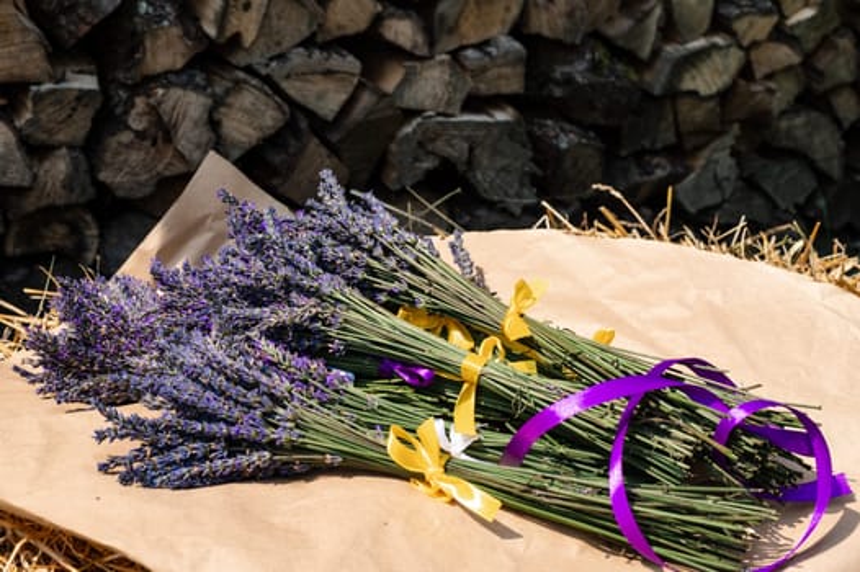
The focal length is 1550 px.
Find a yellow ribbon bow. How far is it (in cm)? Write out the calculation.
Position in the image: (435, 469)
Edges: (389, 429), (492, 518)
Apparent size = sqrt((492 - 389)^2 + (518 - 429)^2) = 136 px
Actual size ≈ 8.4 cm
Distance from the camera = focal length * actual size / apparent size = 1550 * 8.4 / 136 = 95.7 cm
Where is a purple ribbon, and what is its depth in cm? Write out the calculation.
Position in the image: (407, 373)
Edges: (380, 365), (432, 379)
Apparent size = sqrt((432 - 380)^2 + (379 - 365)^2) = 54 px
Actual size ≈ 3.5 cm
Distance from the camera = focal length * actual size / apparent size = 1550 * 3.5 / 54 = 100.5 cm
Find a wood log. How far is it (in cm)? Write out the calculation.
Position in the image: (468, 154)
Edges: (391, 144), (530, 162)
Apparent size = sqrt((530 - 391)^2 + (162 - 144)^2) = 140 px
Actual size ≈ 17.1 cm
Distance from the camera = focal length * actual size / apparent size = 1550 * 17.1 / 140 = 189.3 cm
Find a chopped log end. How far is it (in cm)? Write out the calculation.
Position in the image: (316, 77)
Edges: (255, 66), (355, 84)
Apparent size = sqrt((355 - 255)^2 + (84 - 66)^2) = 102 px
Actual size ≈ 11.1 cm
Distance from the camera = focal length * actual size / apparent size = 1550 * 11.1 / 102 = 168.7 cm
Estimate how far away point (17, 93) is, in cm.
150.9
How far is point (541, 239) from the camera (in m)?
1.217
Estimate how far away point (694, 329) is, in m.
1.129
